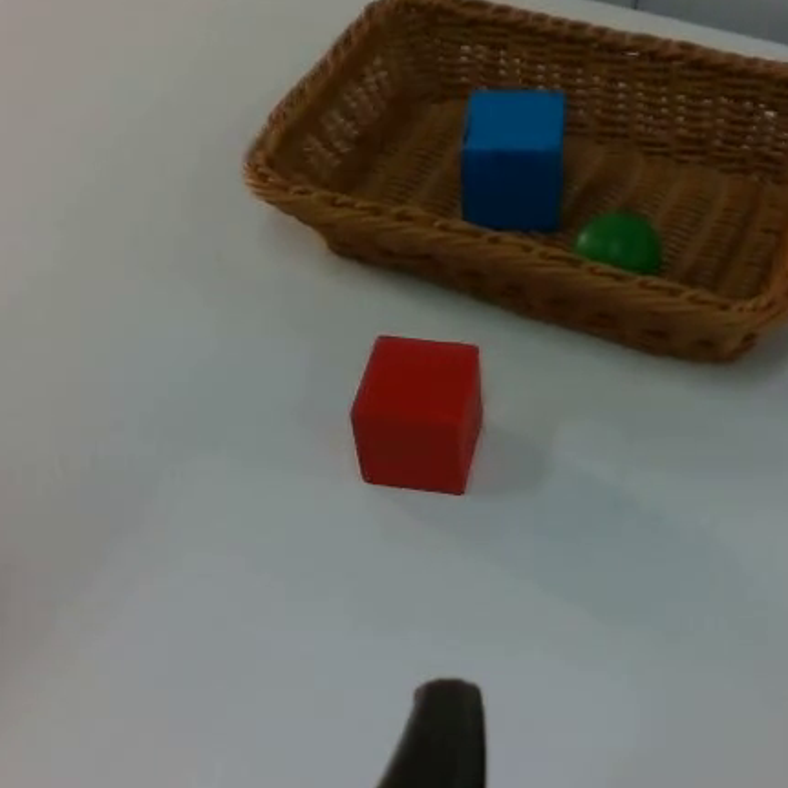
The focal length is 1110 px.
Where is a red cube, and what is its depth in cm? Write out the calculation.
Position in the image: (417, 412)
Edges: (408, 486), (424, 341)
Span in pixels = √((424 - 408)² + (486 - 341)²) = 146 px
Real span ≈ 6.5 cm
Depth = focal length × real span / span in pixels = 1110 × 6.5 / 146 = 49.4 cm
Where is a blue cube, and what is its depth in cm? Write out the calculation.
Position in the image: (511, 161)
Edges: (461, 158), (562, 161)
Span in pixels = √((562 - 461)² + (161 - 158)²) = 101 px
Real span ≈ 5.0 cm
Depth = focal length × real span / span in pixels = 1110 × 5.0 / 101 = 55.0 cm
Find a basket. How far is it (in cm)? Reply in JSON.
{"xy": [746, 156], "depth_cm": 60.9}
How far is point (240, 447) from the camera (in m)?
0.528
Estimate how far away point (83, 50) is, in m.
0.773
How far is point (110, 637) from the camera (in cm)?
46.4
